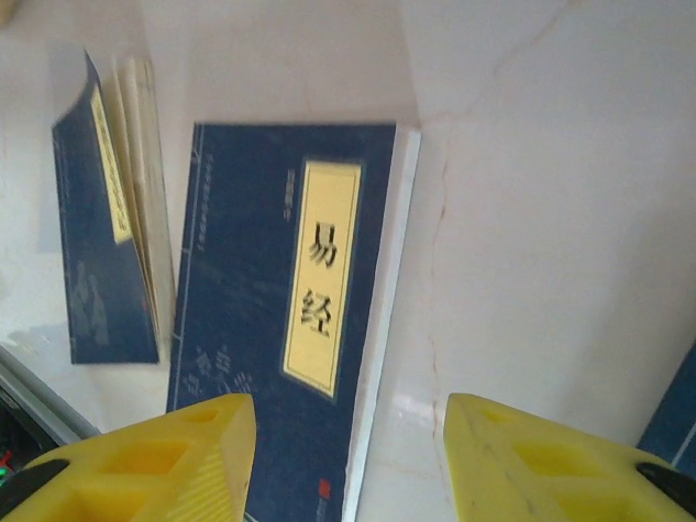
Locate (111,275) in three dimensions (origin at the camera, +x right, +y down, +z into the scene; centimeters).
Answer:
(-15.3, 0.9, 27.7)

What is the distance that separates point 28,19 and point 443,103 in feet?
1.344

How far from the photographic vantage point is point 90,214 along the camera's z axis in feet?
0.964

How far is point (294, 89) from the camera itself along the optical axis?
0.196 meters

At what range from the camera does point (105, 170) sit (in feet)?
0.901

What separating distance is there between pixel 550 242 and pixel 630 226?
0.022m

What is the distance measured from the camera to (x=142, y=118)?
25.4 centimetres

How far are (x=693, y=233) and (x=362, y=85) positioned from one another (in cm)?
12.3

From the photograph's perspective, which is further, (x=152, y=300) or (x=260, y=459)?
(x=152, y=300)

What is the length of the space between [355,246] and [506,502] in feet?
0.364

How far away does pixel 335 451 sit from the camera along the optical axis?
0.175m

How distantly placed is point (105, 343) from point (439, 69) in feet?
0.872

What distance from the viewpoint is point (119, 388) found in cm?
29.2

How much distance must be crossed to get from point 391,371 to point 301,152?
0.318ft

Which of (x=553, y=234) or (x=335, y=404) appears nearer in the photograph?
(x=553, y=234)

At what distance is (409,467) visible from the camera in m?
0.166

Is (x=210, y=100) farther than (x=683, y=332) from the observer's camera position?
Yes

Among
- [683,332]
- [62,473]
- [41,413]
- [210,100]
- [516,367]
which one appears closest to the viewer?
[62,473]

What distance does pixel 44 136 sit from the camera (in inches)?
14.03

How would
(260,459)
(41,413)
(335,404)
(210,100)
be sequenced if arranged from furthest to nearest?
(41,413), (210,100), (260,459), (335,404)

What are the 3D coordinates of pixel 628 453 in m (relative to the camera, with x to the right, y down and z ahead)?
(0.043, 0.030, 0.066)

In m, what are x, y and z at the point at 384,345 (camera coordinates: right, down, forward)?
(0.014, 0.033, 0.170)

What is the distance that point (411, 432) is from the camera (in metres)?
0.165
